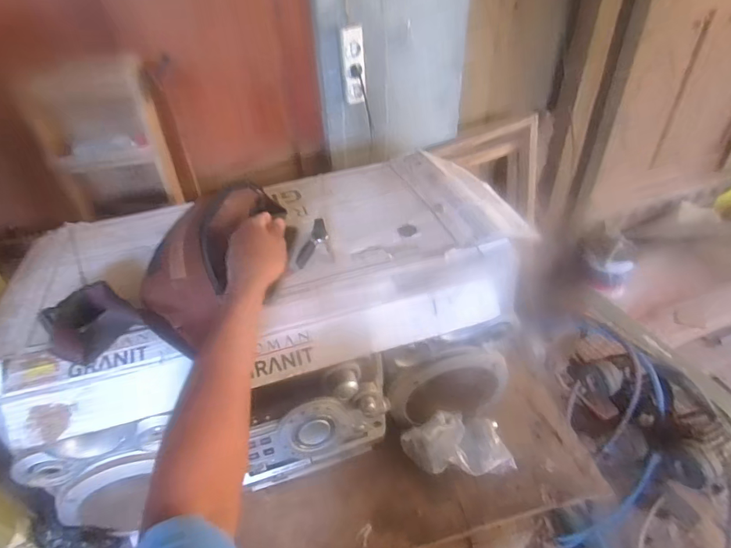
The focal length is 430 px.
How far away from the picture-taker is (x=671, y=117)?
1869 millimetres

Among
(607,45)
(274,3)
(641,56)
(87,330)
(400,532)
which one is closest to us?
(87,330)

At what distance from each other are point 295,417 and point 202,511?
26.5cm

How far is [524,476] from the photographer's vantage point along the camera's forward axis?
2.368 ft

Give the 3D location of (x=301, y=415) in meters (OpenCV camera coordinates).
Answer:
(-0.088, 0.190, 0.590)

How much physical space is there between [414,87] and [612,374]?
0.913m

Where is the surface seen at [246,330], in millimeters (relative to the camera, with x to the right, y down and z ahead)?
(-122, 57, 435)

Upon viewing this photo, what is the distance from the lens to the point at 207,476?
345 millimetres

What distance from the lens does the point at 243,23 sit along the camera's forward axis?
3.391ft

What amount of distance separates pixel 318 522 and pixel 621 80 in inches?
59.72

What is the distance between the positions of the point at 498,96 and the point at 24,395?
172.8cm

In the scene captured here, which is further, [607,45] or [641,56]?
[641,56]

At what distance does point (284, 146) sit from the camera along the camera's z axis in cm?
124.4

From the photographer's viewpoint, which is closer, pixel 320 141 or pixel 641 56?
pixel 320 141

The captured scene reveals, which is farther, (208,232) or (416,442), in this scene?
(416,442)

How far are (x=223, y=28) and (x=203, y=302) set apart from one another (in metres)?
0.835

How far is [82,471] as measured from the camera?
0.540 metres

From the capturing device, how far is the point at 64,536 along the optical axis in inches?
22.90

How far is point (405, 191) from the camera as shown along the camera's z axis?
740 mm

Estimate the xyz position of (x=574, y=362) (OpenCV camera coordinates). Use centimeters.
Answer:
(66.0, 27.8, 145.3)

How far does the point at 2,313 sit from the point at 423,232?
1.921 ft

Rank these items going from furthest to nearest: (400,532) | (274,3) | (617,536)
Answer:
(617,536) → (274,3) → (400,532)

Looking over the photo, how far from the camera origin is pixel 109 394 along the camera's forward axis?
0.476 m
